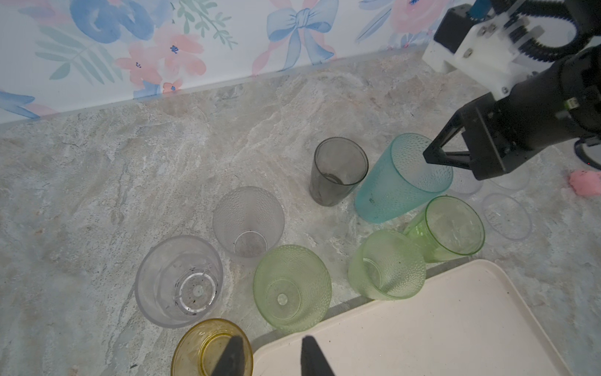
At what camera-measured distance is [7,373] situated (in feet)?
0.761

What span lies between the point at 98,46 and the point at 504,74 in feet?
1.729

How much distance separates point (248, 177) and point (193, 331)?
0.758 ft

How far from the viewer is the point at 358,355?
30.3cm

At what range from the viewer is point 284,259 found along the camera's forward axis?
9.80 inches

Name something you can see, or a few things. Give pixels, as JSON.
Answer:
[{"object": "yellow translucent tumbler", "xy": [194, 358]}]

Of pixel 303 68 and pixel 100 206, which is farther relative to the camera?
pixel 303 68

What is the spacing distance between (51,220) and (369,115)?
1.796 ft

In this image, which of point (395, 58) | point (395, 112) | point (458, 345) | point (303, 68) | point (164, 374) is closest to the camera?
point (164, 374)

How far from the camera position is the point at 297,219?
0.380 metres

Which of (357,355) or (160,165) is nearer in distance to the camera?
(357,355)

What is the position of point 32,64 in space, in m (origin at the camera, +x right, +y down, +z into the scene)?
(-0.412, -0.177, 0.354)

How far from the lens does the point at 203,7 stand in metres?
0.405

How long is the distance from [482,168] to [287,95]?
35.0 cm

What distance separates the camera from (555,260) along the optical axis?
418 mm

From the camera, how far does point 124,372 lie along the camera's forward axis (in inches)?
9.96

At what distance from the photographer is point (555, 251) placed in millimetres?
426

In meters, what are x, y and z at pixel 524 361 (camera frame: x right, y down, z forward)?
(0.284, 0.208, 0.335)
